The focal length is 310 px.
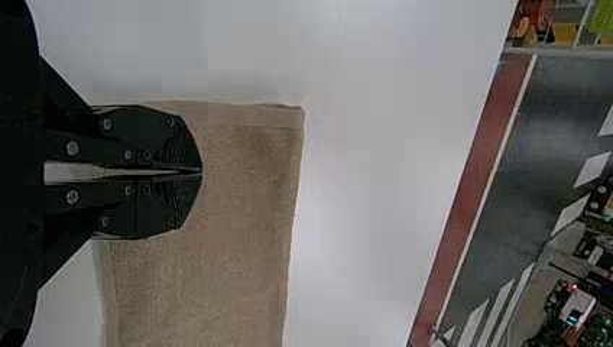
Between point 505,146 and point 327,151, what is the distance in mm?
3047

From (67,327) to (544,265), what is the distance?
7165 mm

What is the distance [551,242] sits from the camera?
18.384 feet

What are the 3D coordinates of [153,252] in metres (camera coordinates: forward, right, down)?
(0.242, -0.119, 0.062)

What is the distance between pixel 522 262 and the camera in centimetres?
490.6

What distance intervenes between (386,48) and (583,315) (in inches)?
377.52

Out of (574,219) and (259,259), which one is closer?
(259,259)

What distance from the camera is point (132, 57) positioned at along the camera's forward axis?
0.20 m

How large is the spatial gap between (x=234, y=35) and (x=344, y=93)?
126 mm

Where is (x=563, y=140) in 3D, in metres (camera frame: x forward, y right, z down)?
(3.913, 3.239, -0.395)

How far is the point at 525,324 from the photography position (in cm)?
698.6

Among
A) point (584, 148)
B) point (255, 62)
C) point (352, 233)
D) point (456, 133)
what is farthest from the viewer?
point (584, 148)

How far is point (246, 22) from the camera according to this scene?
0.23 m

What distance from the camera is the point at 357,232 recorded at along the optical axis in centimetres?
41.5

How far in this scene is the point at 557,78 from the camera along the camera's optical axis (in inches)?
118.07

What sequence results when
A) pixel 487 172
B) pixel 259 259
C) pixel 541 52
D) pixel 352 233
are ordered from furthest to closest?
pixel 487 172 > pixel 541 52 > pixel 352 233 > pixel 259 259

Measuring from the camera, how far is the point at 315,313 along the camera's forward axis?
0.42m

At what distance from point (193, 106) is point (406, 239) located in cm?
40.6

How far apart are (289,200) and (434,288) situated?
317.0cm

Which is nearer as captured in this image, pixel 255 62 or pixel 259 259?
pixel 255 62

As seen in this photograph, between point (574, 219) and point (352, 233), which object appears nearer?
point (352, 233)

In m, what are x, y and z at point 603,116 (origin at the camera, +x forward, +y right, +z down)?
(4.708, 4.505, -0.848)

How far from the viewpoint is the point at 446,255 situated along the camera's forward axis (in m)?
2.85
